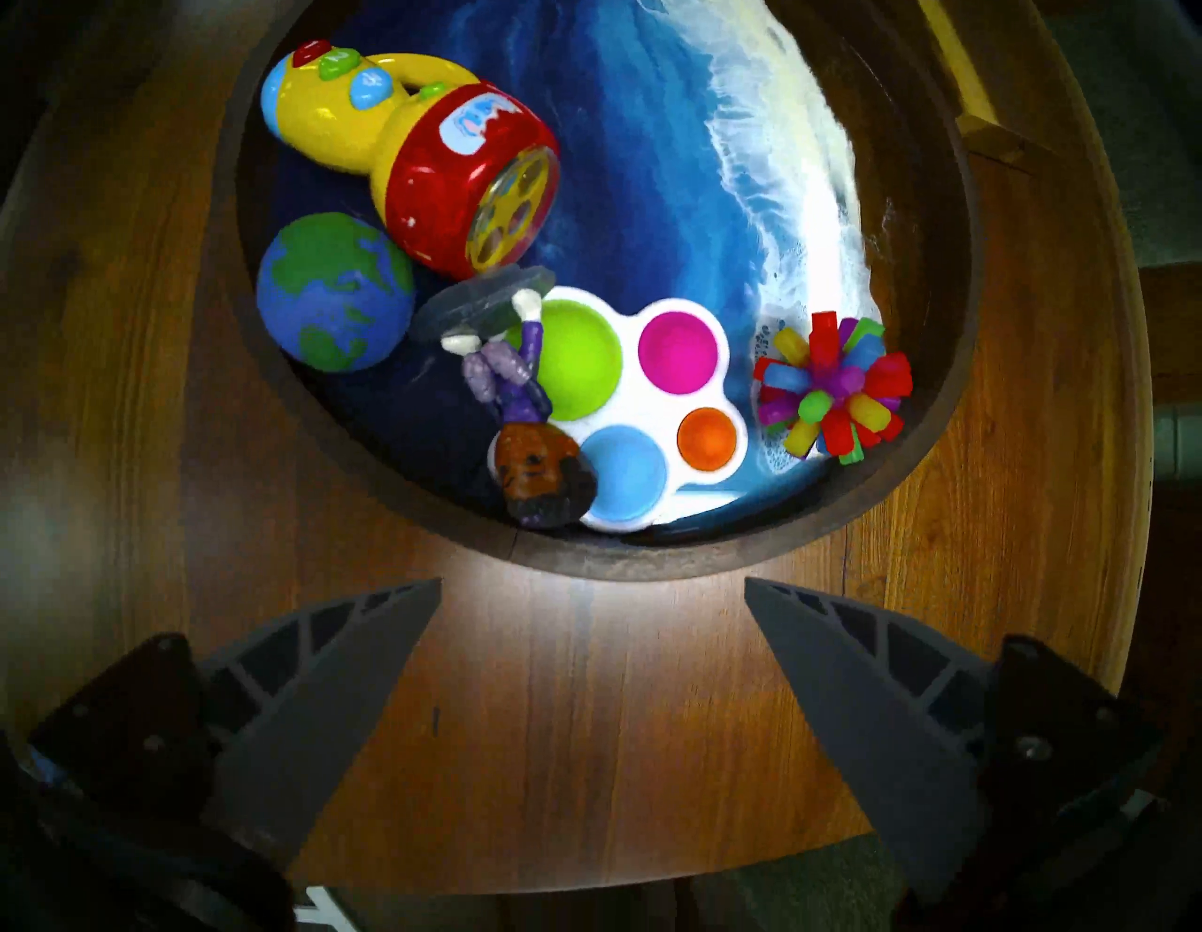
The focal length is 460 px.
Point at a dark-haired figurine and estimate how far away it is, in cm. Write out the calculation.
Location: (548, 480)
Endpoints: (499, 340), (571, 522)
Span in the image = √((571 − 499)² + (522 − 340)²) = 196 px
Real span ≈ 7.8 cm
Distance = focal length × real span / span in the image = 460 × 7.8 / 196 = 18.3 cm
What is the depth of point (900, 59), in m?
0.232
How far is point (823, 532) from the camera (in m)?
0.216
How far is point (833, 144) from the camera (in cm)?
25.2
